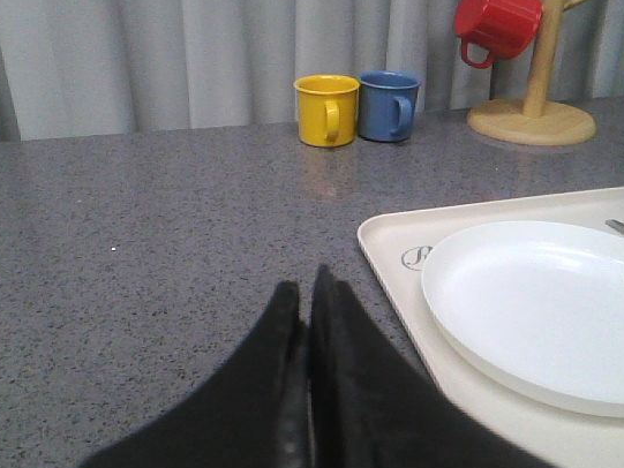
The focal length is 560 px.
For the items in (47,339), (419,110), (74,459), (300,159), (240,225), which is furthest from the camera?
(419,110)

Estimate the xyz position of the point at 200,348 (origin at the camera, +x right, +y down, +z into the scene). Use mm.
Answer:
(-69, 71, 357)

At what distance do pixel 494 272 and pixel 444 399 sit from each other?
36.4 centimetres

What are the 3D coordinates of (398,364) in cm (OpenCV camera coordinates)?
(1.3, 1.9, 8.6)

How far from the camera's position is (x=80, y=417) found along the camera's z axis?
313 millimetres

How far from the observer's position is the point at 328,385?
9.1 centimetres

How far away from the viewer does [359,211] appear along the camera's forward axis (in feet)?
1.697

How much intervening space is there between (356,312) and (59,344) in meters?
0.313

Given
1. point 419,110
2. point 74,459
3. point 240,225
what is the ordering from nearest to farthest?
1. point 74,459
2. point 240,225
3. point 419,110

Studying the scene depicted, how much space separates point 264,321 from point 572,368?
290 millimetres

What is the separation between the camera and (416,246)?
0.457 metres

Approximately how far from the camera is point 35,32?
0.623 m

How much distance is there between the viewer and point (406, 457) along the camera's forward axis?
0.062m

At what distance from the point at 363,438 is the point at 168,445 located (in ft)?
0.072

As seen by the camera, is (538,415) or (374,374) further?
(538,415)

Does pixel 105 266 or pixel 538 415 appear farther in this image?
pixel 105 266

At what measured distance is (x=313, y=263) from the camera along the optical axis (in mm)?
441

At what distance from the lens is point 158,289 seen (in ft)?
1.352

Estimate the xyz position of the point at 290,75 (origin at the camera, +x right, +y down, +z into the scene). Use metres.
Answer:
(-0.028, -0.205, 0.718)

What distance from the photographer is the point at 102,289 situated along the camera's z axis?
1.354 ft

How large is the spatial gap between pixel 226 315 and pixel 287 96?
41.9 cm

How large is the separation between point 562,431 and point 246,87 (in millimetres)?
541

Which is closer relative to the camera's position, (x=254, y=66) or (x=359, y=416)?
(x=359, y=416)
